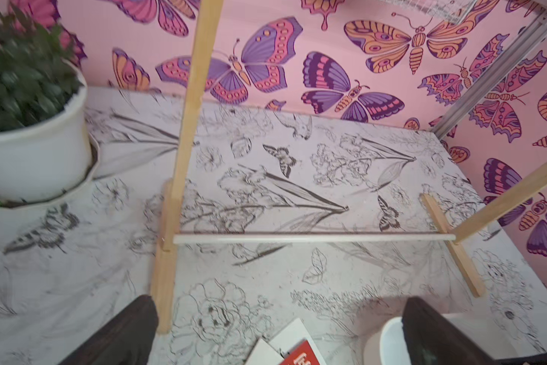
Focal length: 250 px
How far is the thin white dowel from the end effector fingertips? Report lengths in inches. about 12.6 inches
